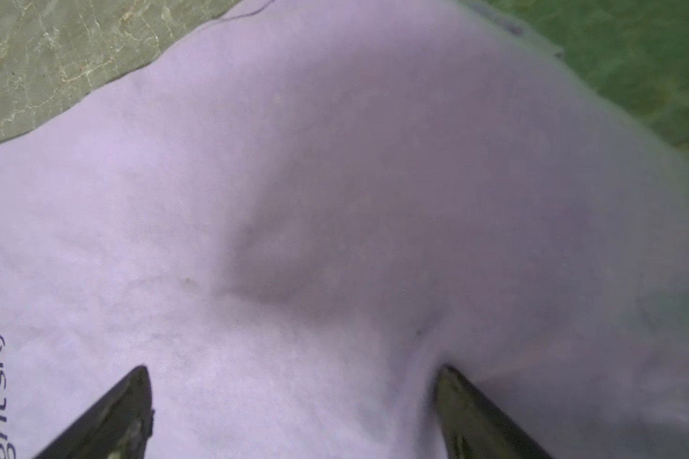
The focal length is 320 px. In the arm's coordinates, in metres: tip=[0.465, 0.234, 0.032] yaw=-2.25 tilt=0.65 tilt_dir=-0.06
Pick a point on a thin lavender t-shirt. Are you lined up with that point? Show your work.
Thin lavender t-shirt: at (354, 199)
Going straight down, the gripper lands at: (312, 359)
Gap right in the image ≈ 0.015 m
Gap up in the image ≈ 0.051 m
Image right, in the arm's axes = (cos(yaw), sin(yaw)) = (cos(-2.25), sin(-2.25)) = (-0.628, -0.778)
Image up, in the arm's axes = (-sin(yaw), cos(yaw)) = (0.778, -0.628)
Move = gap right * image right + gap up * image up = 0.015 * (-0.628, -0.778) + 0.051 * (0.778, -0.628) = (0.030, -0.044) m
New position = tip + move = (0.465, 0.234) + (0.030, -0.044) = (0.495, 0.190) m
Distance to move = sqrt(0.030^2 + (-0.044)^2) = 0.053 m
Lined up (within 0.02 m)? 0.053 >= 0.02, so no
